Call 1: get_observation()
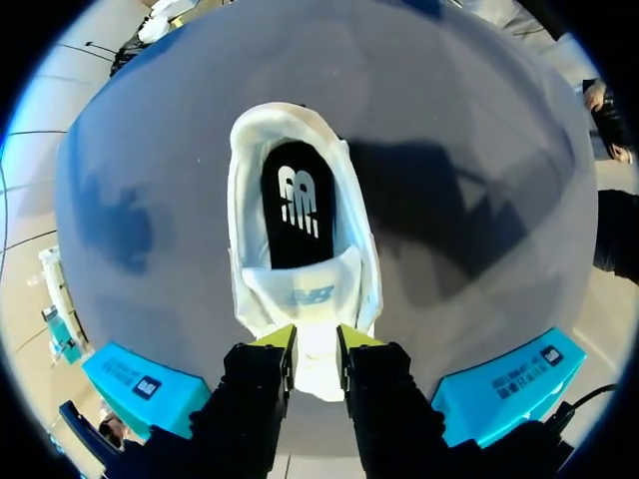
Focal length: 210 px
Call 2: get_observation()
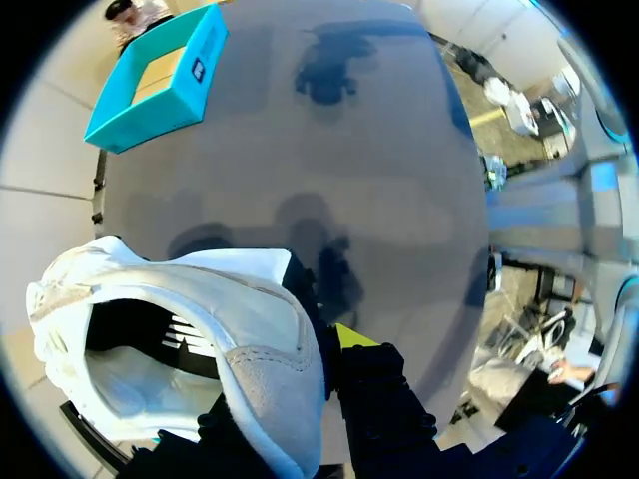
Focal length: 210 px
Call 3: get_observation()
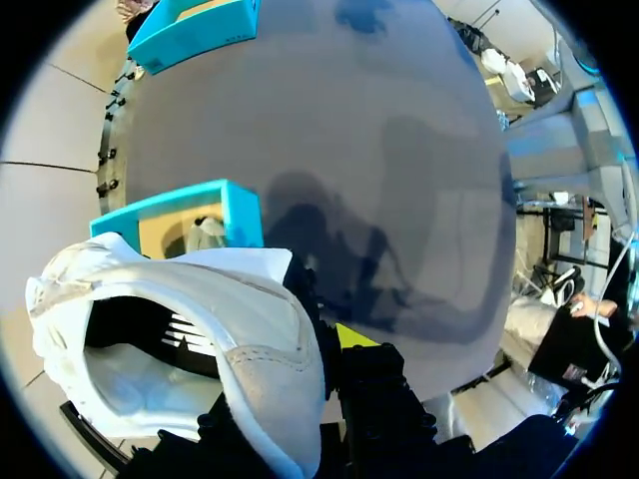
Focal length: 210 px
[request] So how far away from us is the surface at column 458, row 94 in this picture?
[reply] 33.6 cm.
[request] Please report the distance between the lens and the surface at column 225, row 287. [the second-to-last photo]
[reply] 7.7 cm.
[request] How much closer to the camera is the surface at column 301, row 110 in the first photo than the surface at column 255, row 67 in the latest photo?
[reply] 22.5 cm.
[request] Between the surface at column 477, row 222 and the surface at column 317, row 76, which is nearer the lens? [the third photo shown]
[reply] The surface at column 317, row 76.
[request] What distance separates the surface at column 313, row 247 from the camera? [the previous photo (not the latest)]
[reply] 36.8 cm.
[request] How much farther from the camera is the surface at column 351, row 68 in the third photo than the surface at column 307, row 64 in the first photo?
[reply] 15.3 cm.
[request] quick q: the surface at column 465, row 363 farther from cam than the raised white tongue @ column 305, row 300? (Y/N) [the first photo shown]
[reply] Y.
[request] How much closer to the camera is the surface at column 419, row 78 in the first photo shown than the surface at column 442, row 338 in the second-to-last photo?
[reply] 22.6 cm.
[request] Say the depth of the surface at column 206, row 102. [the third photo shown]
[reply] 31.9 cm.
